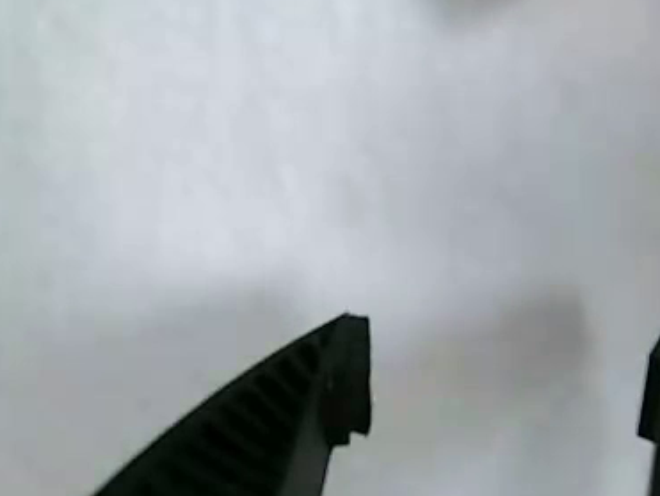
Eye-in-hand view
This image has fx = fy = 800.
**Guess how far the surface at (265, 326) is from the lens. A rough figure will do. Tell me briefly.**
Measured from the camera, the surface at (265, 326) is 6 inches away.

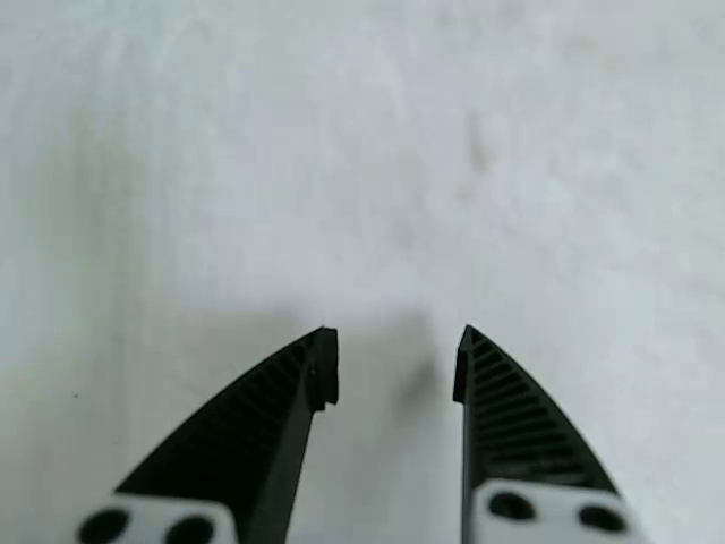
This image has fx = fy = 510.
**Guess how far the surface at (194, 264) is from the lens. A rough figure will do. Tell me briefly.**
Measured from the camera, the surface at (194, 264) is 6 inches away.

